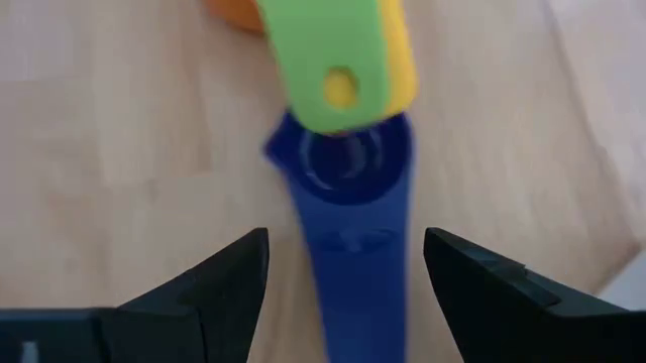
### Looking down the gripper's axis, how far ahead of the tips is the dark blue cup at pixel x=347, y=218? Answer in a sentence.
The axial distance from the jaws to the dark blue cup at pixel x=347, y=218 is 2.9cm.

